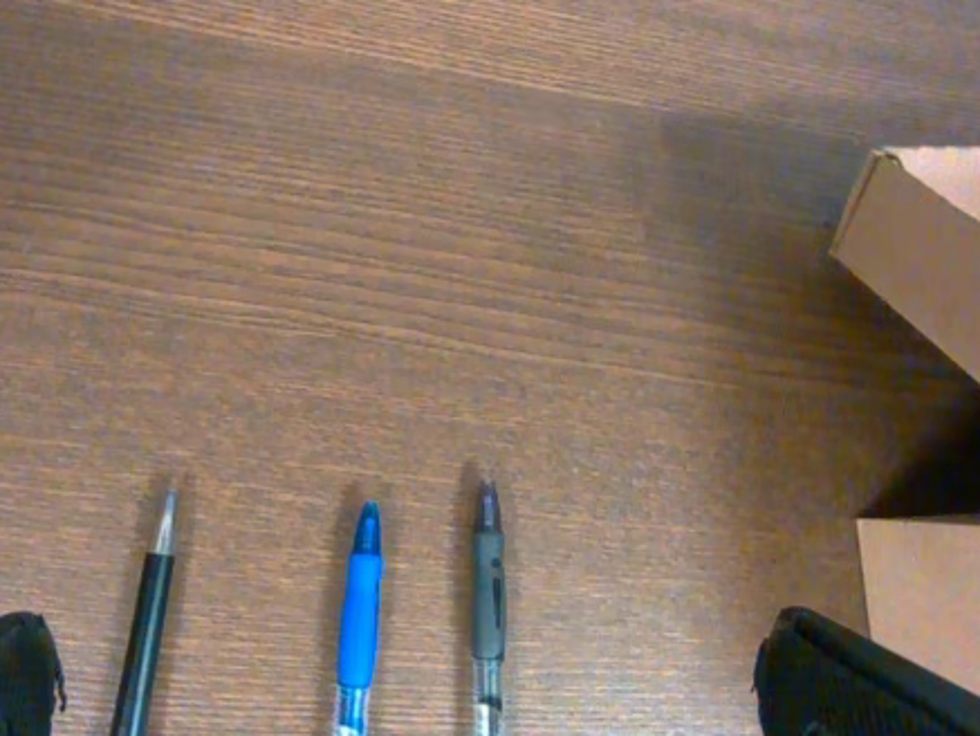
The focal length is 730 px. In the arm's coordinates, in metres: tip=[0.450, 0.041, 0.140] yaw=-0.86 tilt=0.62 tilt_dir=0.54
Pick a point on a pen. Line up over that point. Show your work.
Pen: pixel (364, 562)
Spot straight below the gripper: (364, 564)
Gap right in the picture ≈ 0.001 m
Gap up in the picture ≈ 0.001 m
Picture right, in the arm's axes = (cos(yaw), sin(yaw)) = (cos(-0.86), sin(-0.86)) = (0.652, -0.758)
Picture up, in the arm's axes = (-sin(yaw), cos(yaw)) = (0.758, 0.652)
Move = gap right * picture right + gap up * picture up = 0.001 * (0.652, -0.758) + 0.001 * (0.758, 0.652) = (0.001, 0.000) m
Goal = tip + move = (0.450, 0.041) + (0.001, 0.000) = (0.451, 0.041) m
Distance to move = sqrt(0.001^2 + 0.000^2) = 0.001 m
Already lined up (within 0.02 m)? 0.001 < 0.02, so yes
